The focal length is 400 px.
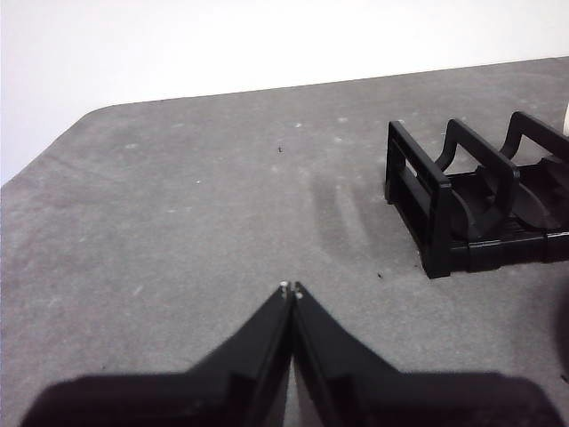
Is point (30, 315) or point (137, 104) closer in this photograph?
point (30, 315)

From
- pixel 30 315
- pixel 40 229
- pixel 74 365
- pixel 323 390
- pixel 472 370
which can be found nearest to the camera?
pixel 323 390

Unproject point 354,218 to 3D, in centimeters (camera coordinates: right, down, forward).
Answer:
(5.8, 0.4, 37.1)

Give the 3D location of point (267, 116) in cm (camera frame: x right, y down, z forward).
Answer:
(-3.7, -15.0, 61.9)

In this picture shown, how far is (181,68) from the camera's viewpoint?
2.370 feet

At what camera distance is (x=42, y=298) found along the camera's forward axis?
0.314 meters

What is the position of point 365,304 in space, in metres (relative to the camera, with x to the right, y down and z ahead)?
(0.052, 0.063, 0.282)

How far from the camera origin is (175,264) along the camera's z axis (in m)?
0.336

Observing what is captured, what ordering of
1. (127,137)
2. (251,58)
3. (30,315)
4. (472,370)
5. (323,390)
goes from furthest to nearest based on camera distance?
(251,58) > (127,137) > (30,315) > (472,370) > (323,390)

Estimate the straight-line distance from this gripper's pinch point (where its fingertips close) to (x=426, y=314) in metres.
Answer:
0.169

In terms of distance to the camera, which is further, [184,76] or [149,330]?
[184,76]

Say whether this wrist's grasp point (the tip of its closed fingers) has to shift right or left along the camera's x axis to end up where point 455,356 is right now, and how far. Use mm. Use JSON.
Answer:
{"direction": "right", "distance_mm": 98}

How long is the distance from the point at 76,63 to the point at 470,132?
2.196 ft

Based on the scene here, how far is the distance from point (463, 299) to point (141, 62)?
0.662 metres

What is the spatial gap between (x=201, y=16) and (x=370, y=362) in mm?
720

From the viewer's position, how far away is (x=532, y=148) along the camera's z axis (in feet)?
1.503

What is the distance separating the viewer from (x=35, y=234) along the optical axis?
39.2cm

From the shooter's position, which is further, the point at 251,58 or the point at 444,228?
the point at 251,58

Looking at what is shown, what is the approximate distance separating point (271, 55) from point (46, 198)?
1.466 feet

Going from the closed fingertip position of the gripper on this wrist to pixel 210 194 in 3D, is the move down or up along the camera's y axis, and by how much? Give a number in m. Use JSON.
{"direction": "up", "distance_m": 0.048}

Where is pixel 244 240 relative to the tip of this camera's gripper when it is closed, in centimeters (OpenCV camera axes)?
(-4.1, -0.3, 22.4)

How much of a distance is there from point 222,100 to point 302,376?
662 mm

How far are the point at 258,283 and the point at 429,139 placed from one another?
312 mm

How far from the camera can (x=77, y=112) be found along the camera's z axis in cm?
74.7

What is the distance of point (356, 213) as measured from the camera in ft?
1.240

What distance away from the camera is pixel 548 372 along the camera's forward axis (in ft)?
0.746

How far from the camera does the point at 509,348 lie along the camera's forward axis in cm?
24.3
